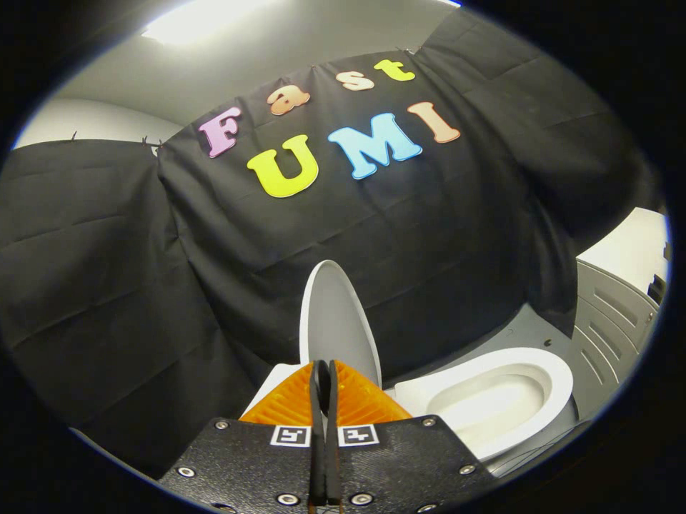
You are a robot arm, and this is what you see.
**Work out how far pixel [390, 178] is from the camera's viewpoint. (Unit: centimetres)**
96.1 cm or so.

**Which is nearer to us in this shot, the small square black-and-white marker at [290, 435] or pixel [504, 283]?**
The small square black-and-white marker at [290, 435] is the nearer one.

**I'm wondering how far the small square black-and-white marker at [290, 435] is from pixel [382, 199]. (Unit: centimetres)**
About 99.3 cm, straight-line.

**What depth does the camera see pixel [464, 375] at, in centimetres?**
Looks like 43.7 cm.

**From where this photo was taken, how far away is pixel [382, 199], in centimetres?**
Maybe 96.6 cm.

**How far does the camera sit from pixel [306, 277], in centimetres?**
Pixel [306, 277] sits about 96.5 cm away.

